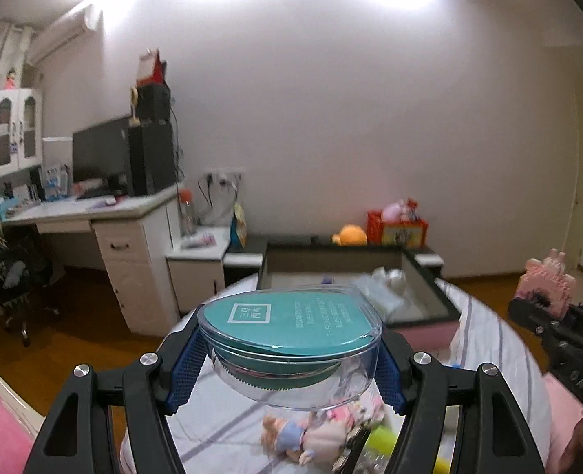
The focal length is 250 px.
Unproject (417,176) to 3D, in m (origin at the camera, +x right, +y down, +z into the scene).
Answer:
(0.778, -0.376, 1.386)

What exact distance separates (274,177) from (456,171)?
47.23 inches

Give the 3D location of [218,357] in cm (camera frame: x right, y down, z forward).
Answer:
(-2.7, 4.5, 8.4)

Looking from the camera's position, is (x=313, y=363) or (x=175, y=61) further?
(x=175, y=61)

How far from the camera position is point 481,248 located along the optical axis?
1.577 meters

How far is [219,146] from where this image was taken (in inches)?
51.40

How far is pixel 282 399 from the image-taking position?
0.076 metres

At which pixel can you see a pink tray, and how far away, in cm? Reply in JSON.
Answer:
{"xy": [424, 333], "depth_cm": 26.9}

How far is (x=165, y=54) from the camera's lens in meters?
1.070

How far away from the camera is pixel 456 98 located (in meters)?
1.185

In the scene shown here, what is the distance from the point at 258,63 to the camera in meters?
1.134

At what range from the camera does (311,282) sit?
0.447 m

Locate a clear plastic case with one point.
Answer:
(291, 341)

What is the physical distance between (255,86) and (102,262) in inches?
67.75

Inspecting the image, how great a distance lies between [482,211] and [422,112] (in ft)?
2.845

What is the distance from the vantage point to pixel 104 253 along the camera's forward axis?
0.943m

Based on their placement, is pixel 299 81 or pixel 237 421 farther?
pixel 299 81

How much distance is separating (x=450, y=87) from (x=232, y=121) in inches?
54.80

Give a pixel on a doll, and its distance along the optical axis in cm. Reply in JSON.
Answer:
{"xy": [293, 439], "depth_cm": 16.4}
